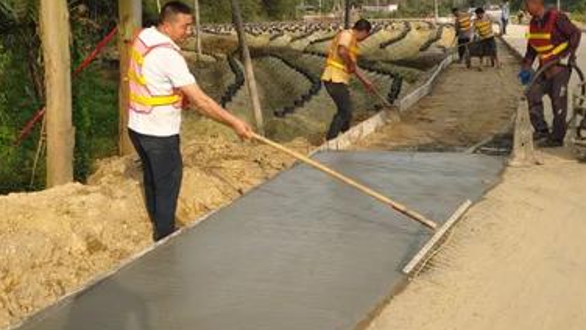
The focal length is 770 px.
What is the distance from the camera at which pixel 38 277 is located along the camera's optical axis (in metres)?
4.82

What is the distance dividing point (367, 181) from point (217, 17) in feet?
129

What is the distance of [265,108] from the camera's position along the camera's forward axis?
16726 mm

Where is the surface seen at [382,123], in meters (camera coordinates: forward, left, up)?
(9.98, -1.18, 0.54)

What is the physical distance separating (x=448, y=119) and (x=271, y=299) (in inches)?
281

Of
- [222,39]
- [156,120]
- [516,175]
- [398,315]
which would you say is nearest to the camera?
[398,315]

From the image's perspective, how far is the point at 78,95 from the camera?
11129 millimetres

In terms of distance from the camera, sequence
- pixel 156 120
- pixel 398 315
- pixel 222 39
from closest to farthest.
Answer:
pixel 398 315 < pixel 156 120 < pixel 222 39

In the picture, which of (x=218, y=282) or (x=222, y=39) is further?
(x=222, y=39)

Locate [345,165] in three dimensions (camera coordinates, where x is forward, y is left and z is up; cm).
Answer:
(726, -50, -1)

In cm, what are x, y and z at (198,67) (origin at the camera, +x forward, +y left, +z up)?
(2057, 244, 256)

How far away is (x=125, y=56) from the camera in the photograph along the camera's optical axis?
28.4ft

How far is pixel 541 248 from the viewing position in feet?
15.8

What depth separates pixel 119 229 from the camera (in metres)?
5.57

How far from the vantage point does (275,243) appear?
512 centimetres

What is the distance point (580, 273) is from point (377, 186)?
234 centimetres

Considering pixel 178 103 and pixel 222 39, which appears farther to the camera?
pixel 222 39

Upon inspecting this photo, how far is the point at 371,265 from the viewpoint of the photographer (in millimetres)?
4607

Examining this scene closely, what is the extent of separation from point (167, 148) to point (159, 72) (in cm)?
52

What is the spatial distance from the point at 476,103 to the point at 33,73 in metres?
6.96

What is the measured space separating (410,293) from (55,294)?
2108 millimetres

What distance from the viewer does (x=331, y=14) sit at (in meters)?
70.2

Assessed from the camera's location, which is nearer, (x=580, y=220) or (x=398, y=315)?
(x=398, y=315)
